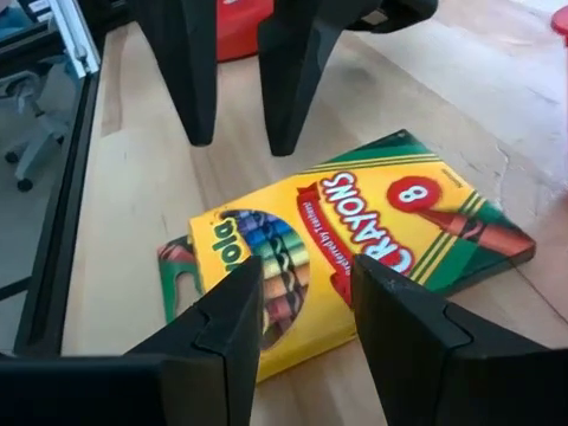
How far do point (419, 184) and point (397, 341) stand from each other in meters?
0.072

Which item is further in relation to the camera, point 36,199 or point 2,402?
point 36,199

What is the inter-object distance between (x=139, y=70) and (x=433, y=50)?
0.215 meters

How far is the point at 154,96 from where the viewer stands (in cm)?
25.8

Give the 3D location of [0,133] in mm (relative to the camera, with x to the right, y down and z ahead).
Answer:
(-1783, -502, 2381)

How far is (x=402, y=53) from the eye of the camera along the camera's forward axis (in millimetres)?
212

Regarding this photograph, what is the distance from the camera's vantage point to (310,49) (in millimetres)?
146

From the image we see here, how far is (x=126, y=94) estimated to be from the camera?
27.4 cm

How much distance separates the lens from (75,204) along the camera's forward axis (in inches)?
7.77

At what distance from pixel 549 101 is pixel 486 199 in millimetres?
64

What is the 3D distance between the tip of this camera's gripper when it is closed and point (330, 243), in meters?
0.024

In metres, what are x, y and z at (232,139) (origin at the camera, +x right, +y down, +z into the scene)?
(-0.026, -0.038, 0.198)

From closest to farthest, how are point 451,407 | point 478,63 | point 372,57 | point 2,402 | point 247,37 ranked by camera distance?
point 2,402 < point 451,407 < point 478,63 < point 372,57 < point 247,37

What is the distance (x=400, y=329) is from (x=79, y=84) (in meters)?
0.335

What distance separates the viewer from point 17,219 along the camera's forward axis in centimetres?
166.1

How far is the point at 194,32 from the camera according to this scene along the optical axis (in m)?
0.117

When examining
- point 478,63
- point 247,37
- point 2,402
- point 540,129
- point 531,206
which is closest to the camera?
point 2,402

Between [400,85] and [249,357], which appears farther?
[400,85]

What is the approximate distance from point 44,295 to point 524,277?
17.6cm

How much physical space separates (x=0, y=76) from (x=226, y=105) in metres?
0.354

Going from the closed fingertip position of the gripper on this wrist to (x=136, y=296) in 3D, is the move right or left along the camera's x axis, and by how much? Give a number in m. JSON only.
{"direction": "left", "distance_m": 0.063}

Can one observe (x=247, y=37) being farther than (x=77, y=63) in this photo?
No

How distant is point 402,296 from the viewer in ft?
0.271

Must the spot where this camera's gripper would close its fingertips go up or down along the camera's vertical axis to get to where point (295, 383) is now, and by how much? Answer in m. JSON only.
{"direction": "down", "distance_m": 0.028}

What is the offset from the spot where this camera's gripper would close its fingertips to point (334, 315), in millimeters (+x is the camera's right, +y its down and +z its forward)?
(6, 12, 3)

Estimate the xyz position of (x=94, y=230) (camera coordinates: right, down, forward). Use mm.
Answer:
(-87, 8, 176)

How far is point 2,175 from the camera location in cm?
198.2
